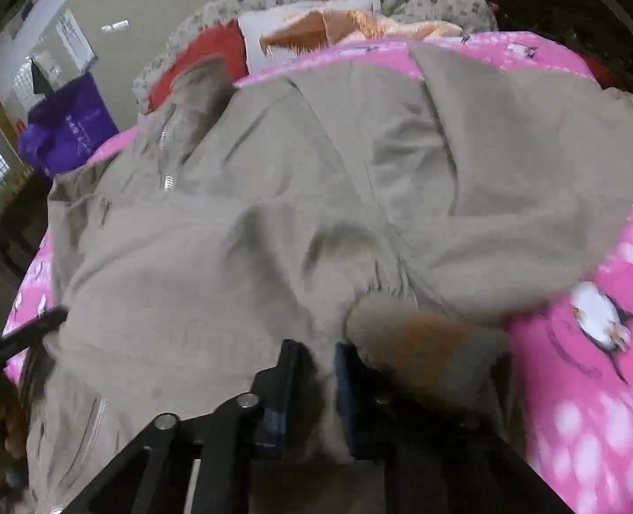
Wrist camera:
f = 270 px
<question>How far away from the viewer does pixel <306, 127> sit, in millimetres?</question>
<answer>164 mm</answer>
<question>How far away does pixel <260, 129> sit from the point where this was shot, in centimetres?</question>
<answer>17.6 cm</answer>
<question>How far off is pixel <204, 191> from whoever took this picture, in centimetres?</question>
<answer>18.3 cm</answer>
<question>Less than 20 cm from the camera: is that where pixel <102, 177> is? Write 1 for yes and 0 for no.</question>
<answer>0</answer>
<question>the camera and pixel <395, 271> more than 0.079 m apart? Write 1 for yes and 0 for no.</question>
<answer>1</answer>
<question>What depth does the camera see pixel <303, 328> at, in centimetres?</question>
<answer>10.9 cm</answer>
